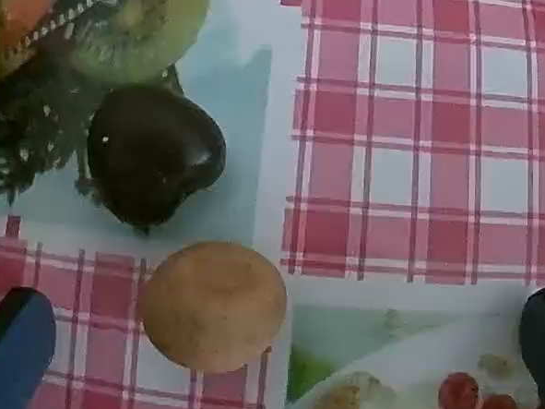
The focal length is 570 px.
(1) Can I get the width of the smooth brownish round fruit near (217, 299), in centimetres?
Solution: 2.4 cm.
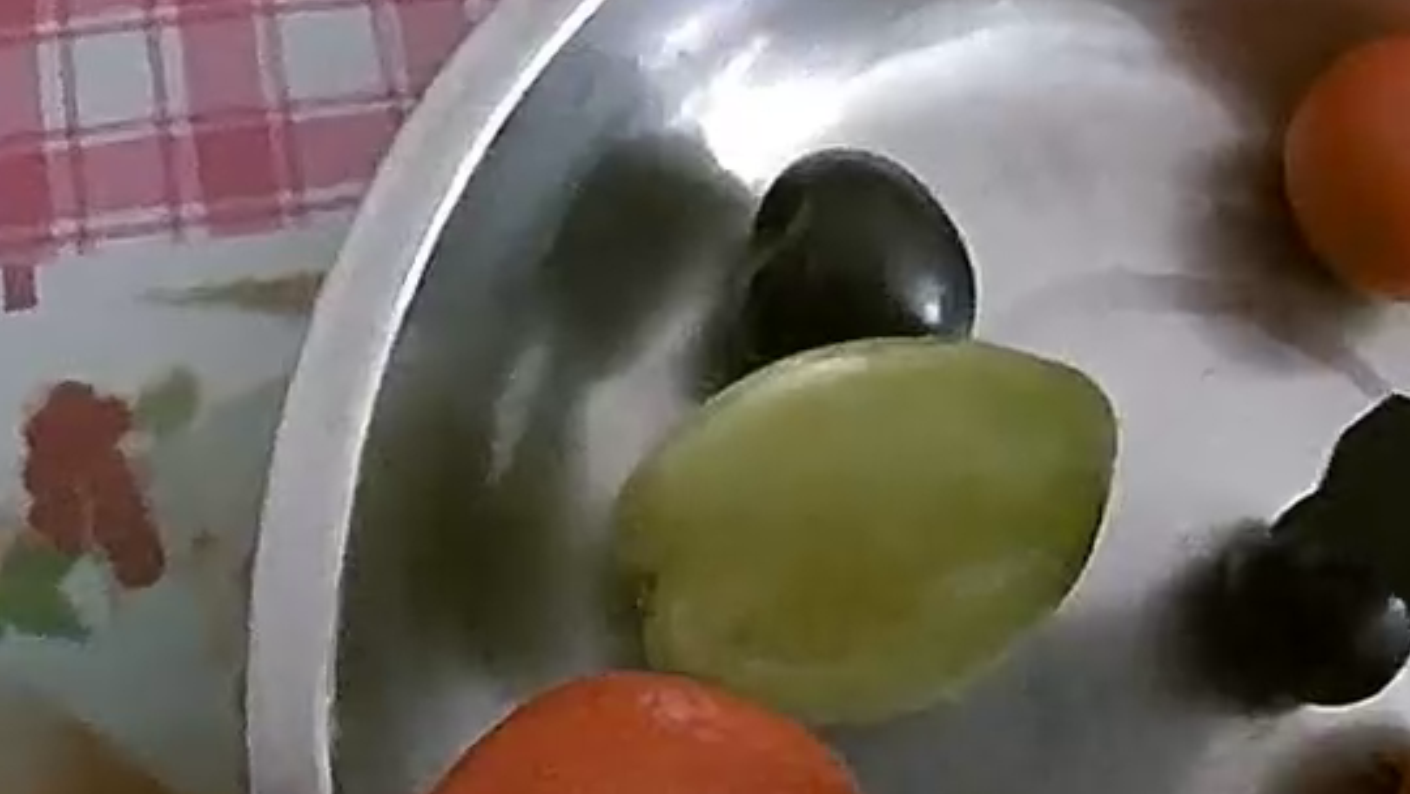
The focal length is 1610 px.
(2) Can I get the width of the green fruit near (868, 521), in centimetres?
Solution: 4.7 cm.
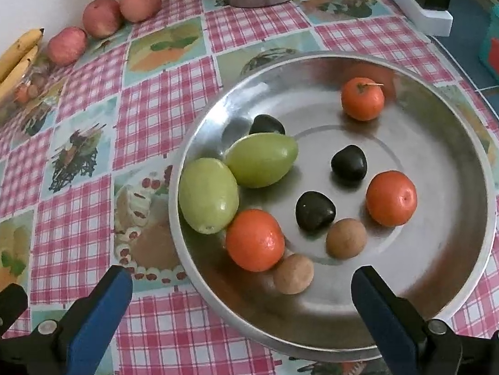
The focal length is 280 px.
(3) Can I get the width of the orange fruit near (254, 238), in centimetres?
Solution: 3.7 cm.
